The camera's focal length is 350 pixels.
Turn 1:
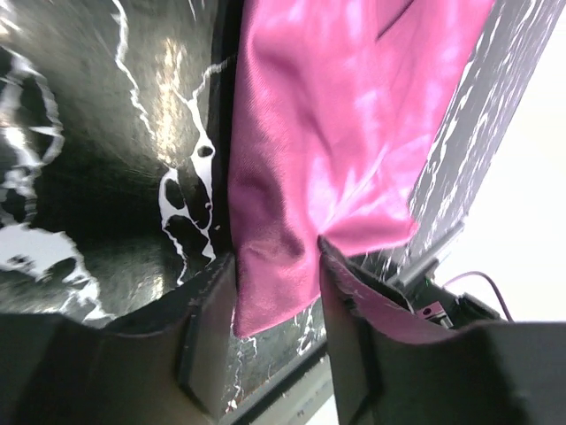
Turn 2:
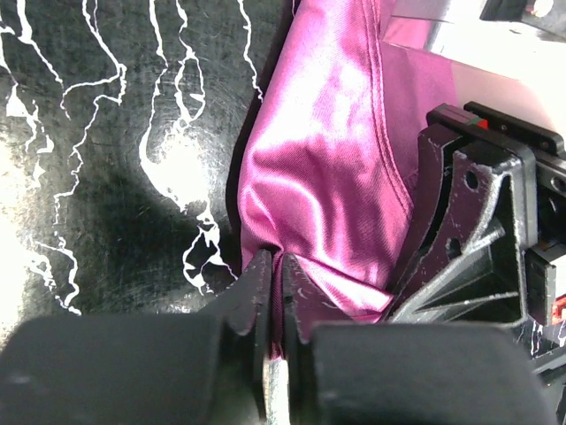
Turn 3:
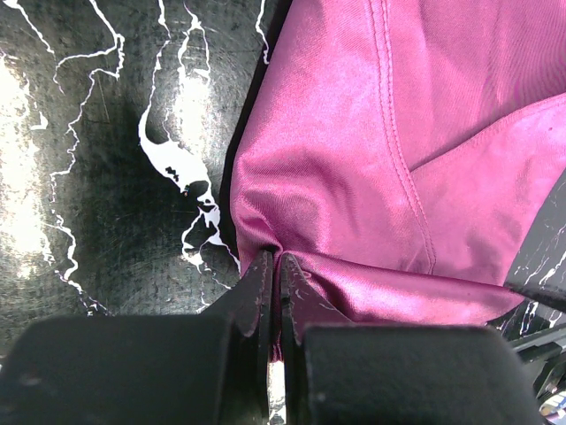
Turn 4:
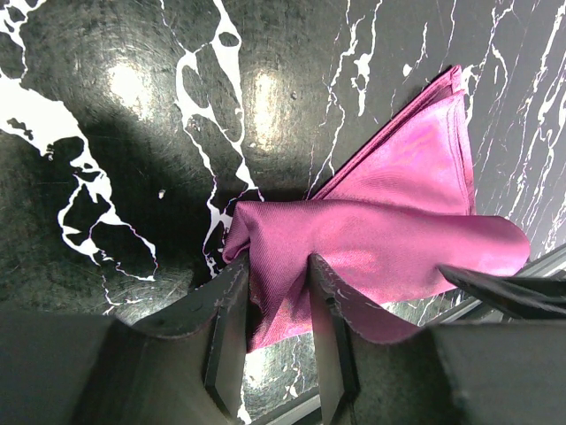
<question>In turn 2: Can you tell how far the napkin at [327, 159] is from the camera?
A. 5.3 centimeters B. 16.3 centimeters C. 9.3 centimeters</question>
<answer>B</answer>
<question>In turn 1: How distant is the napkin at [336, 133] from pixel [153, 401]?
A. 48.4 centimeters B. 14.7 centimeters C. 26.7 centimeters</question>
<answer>B</answer>
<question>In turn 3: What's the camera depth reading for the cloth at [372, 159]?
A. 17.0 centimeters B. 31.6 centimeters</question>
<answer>A</answer>
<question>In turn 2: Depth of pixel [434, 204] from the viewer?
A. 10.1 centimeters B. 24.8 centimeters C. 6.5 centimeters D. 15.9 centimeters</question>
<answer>D</answer>
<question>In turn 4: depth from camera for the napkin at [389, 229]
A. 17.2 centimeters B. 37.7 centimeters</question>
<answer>A</answer>
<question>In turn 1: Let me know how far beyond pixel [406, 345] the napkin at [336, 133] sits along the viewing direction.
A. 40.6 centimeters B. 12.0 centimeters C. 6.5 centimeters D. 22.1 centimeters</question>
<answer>B</answer>
